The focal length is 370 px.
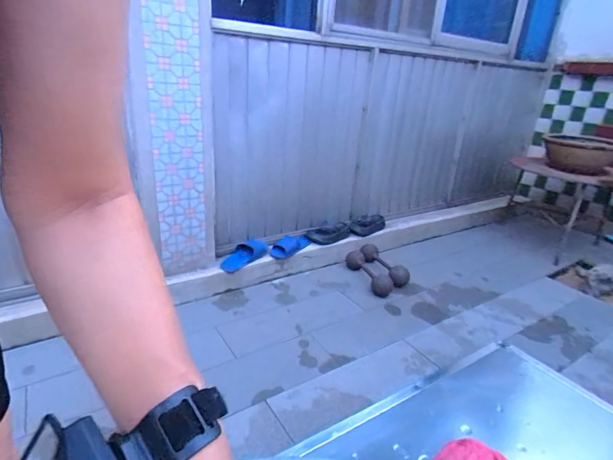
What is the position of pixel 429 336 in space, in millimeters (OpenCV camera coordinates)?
(507, 438, 1573)

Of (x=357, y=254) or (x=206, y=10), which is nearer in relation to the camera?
(x=206, y=10)

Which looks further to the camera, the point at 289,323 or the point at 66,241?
the point at 289,323

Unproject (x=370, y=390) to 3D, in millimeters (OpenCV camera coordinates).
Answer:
(216, 541, 1282)

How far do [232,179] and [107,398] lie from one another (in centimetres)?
154.5

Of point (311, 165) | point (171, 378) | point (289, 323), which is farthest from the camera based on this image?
point (311, 165)

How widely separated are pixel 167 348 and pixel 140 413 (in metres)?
0.041

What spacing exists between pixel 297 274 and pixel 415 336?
0.683m

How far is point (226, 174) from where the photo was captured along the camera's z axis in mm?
1708

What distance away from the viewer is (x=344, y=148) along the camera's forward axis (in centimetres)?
213.7

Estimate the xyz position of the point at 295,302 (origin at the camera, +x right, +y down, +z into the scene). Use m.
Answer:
(-0.052, 0.326, 1.701)

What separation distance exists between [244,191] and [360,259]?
75.9 centimetres

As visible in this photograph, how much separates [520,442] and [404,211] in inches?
92.20

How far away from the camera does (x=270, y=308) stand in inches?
64.99

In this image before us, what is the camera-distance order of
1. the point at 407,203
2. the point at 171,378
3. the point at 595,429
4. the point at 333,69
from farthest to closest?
the point at 407,203, the point at 333,69, the point at 595,429, the point at 171,378

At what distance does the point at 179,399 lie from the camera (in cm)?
22.8

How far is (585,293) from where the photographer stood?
6.406 ft

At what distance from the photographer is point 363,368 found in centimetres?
137.6

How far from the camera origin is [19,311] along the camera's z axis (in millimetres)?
566

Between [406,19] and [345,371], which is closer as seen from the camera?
[345,371]

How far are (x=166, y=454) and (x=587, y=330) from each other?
72.62 inches

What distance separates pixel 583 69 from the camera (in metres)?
2.270

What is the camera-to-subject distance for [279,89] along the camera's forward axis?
174.5 cm
